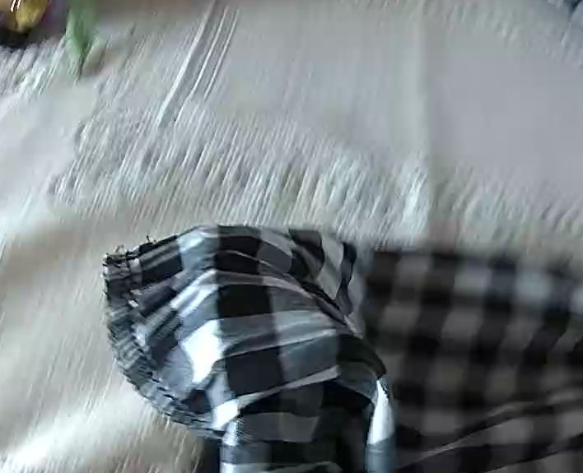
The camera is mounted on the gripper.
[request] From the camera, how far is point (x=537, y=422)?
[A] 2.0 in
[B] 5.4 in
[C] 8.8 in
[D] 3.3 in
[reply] [B] 5.4 in
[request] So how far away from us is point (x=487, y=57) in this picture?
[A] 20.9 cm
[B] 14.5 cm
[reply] [A] 20.9 cm
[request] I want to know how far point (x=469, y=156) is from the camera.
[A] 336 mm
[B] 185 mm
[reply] [B] 185 mm
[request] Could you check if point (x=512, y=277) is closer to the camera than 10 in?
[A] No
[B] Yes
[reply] [B] Yes
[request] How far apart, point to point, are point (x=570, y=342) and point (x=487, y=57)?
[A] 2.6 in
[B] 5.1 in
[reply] [B] 5.1 in
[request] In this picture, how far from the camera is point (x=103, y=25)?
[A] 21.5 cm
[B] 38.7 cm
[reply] [A] 21.5 cm
